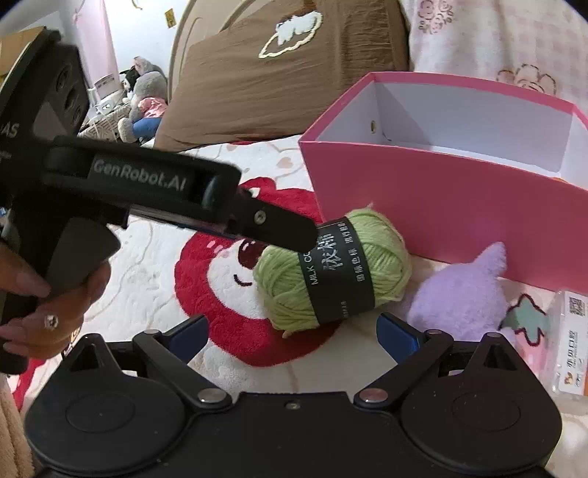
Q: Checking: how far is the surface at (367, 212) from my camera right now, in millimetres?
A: 196
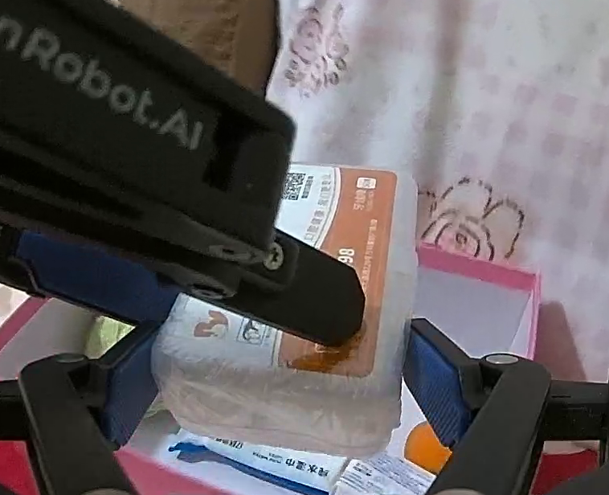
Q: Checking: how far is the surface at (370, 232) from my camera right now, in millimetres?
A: 141
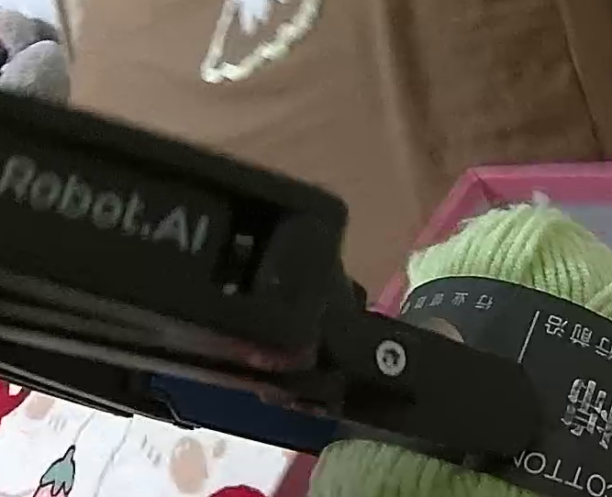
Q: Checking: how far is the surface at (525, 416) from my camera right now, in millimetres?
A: 104
